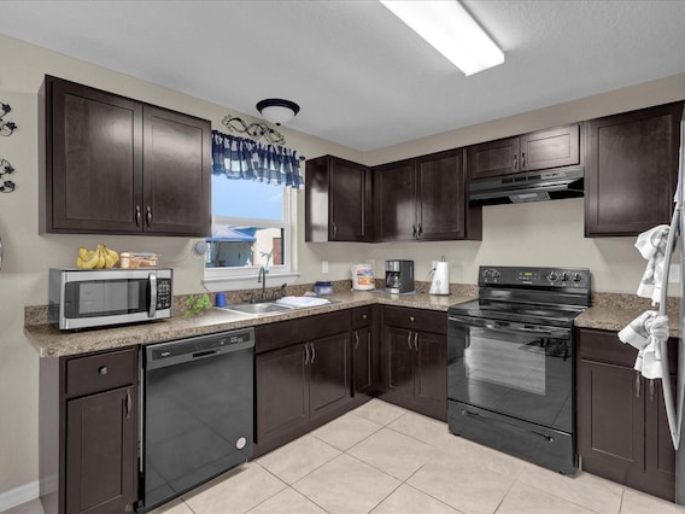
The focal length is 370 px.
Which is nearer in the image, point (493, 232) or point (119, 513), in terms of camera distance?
point (119, 513)

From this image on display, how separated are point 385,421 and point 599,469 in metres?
1.38

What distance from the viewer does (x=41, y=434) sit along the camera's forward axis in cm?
202

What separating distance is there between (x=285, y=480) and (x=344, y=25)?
254 centimetres

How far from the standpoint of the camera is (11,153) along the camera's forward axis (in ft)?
6.51

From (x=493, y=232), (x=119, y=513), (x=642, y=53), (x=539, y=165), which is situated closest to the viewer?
(x=119, y=513)

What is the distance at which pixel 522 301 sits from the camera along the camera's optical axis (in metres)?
2.97

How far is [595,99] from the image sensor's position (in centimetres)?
275

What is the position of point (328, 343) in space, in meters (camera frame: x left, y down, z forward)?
(0.11, 0.66, 2.84)

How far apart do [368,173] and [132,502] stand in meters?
3.14

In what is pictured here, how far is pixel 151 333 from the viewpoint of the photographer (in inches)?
73.9

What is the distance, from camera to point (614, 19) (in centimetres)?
186

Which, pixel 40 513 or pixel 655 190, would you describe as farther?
pixel 655 190

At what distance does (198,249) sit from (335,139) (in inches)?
73.0

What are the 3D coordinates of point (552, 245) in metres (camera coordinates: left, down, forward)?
(-1.67, -0.09, 2.96)

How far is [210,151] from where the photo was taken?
251 centimetres

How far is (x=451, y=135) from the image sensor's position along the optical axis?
11.6ft

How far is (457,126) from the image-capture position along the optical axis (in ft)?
11.2

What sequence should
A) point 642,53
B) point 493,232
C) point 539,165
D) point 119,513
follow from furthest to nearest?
point 493,232 → point 539,165 → point 642,53 → point 119,513

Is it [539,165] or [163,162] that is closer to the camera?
[163,162]

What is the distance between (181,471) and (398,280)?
230cm

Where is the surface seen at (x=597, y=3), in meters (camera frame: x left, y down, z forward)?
(-1.19, -1.19, 1.75)

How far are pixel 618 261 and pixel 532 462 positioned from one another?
151cm
